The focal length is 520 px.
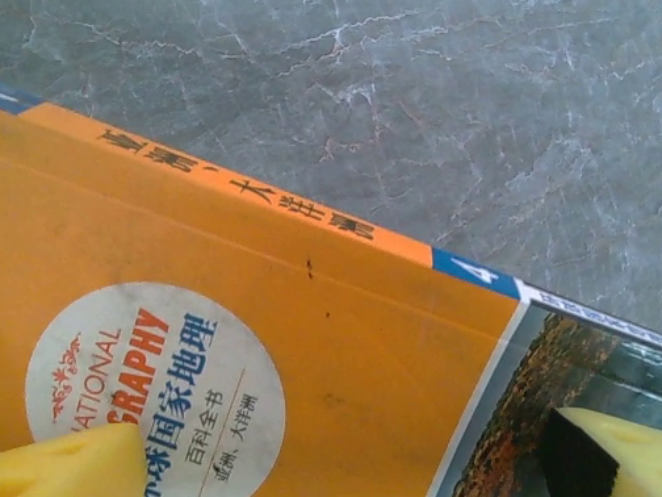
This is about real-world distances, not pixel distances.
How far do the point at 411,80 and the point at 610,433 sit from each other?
24.1cm

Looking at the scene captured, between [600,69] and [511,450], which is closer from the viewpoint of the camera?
[511,450]

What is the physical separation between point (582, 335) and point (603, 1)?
0.395 meters

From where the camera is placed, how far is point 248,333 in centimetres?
8.6

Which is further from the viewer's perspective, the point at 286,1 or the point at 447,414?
the point at 286,1

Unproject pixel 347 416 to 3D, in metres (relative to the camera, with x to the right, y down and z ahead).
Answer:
(0.003, 0.029, 0.089)

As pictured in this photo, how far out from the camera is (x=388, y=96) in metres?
0.276

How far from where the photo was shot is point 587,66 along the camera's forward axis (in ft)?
1.215

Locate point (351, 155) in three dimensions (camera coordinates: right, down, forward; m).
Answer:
(0.010, -0.047, 0.263)

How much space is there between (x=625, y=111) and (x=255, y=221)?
406mm

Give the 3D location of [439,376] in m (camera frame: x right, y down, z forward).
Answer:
(0.019, 0.022, 0.088)

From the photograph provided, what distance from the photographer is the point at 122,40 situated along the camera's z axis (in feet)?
0.686

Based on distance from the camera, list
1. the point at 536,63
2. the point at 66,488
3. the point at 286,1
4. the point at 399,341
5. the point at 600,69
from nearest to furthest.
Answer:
1. the point at 66,488
2. the point at 399,341
3. the point at 286,1
4. the point at 536,63
5. the point at 600,69

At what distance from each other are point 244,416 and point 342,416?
17mm

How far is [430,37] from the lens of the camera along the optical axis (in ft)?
0.964

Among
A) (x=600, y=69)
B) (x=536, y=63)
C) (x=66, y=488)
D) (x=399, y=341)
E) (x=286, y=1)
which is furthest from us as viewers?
(x=600, y=69)

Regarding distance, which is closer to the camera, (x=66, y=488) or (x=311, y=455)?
(x=66, y=488)

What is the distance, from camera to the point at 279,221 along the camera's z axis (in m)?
0.082

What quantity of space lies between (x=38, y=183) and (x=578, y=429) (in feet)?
0.300

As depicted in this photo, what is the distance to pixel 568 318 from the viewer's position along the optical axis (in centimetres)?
8.7

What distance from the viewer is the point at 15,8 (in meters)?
0.190

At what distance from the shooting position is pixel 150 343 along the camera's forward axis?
3.38 inches

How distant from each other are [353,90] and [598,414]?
21.4cm
